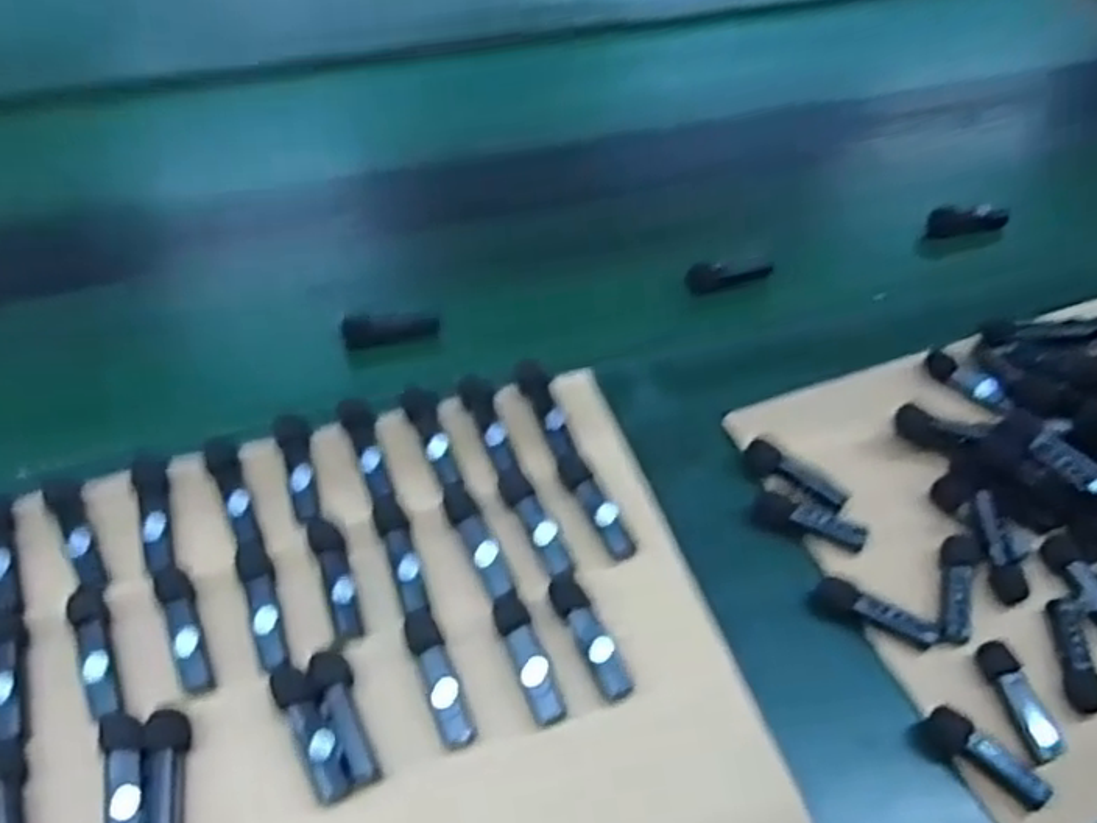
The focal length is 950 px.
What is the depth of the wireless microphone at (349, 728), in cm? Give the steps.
Edges: (322, 651), (367, 787)
Actual size across the line of sight ≈ 6.5 cm
Size in pixels = √((367 - 322)² + (787 - 651)²) = 143 px
Depth = focal length · actual size / size in pixels = 950 · 6.5 / 143 = 43.2 cm
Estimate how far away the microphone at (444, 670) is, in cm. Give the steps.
Edges: (416, 610), (463, 749)
Actual size across the line of sight ≈ 6.8 cm
Size in pixels = √((463 - 416)² + (749 - 610)²) = 147 px
Depth = focal length · actual size / size in pixels = 950 · 6.8 / 147 = 43.9 cm
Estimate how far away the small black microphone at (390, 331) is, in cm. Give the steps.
Edges: (340, 337), (440, 322)
Actual size across the line of sight ≈ 6.8 cm
Size in pixels = √((440 - 340)² + (337 - 322)²) = 101 px
Depth = focal length · actual size / size in pixels = 950 · 6.8 / 101 = 64.0 cm
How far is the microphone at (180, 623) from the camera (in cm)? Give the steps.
Edges: (167, 566), (202, 696)
Actual size across the line of sight ≈ 6.4 cm
Size in pixels = √((202 - 167)² + (696 - 566)²) = 135 px
Depth = focal length · actual size / size in pixels = 950 · 6.4 / 135 = 45.0 cm
